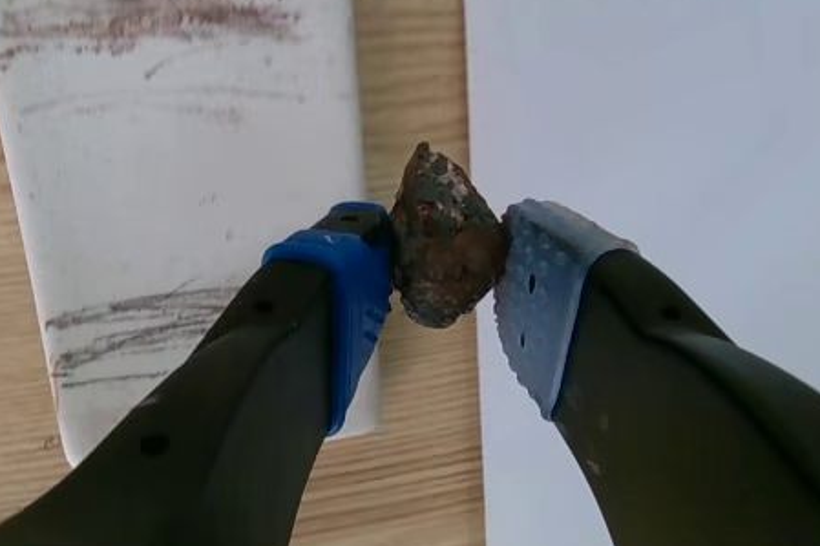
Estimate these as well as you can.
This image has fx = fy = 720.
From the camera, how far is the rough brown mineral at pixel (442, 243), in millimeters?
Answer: The range from the camera to the rough brown mineral at pixel (442, 243) is 128 millimeters.
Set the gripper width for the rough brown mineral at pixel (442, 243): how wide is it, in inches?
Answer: For the rough brown mineral at pixel (442, 243), the width is 0.8 inches.
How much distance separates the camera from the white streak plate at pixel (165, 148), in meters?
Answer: The estimated depth of the white streak plate at pixel (165, 148) from the camera is 0.119 meters.
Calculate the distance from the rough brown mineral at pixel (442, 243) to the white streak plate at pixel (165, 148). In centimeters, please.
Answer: distance from the rough brown mineral at pixel (442, 243) to the white streak plate at pixel (165, 148) is roughly 5.0 centimeters
